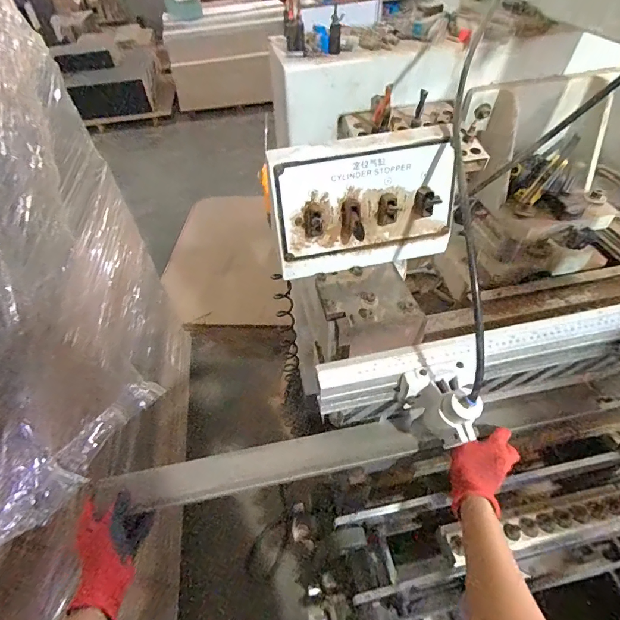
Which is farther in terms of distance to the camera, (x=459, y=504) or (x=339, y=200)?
(x=459, y=504)

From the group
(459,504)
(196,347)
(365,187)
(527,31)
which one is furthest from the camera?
(196,347)

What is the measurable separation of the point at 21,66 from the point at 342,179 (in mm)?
686

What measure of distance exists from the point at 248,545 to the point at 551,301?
1228mm

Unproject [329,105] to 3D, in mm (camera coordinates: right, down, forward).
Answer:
(34, -368, 699)

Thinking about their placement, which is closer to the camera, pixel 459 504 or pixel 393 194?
pixel 393 194

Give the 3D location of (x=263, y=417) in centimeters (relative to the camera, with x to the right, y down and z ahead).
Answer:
(-21.3, 48.1, 177.0)

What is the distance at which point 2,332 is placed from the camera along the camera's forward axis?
1.868 ft

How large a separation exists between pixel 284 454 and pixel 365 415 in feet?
0.550

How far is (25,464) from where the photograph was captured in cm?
58.4

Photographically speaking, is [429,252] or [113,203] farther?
[113,203]

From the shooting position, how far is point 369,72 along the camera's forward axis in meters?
0.668

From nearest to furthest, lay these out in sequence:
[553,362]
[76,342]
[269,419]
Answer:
[553,362] < [76,342] < [269,419]

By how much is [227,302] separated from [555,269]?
1.476 metres

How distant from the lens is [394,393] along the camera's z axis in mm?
554

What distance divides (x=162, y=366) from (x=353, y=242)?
1132mm

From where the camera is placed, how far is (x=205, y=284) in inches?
79.57

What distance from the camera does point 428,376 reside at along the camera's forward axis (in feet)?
1.672

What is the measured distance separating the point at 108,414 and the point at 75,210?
1.562 ft

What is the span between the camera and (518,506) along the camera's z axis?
72.7cm

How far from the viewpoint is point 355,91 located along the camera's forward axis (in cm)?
68.9

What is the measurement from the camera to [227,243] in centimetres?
205.8

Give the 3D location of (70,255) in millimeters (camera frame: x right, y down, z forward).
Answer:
(-523, -119, 832)
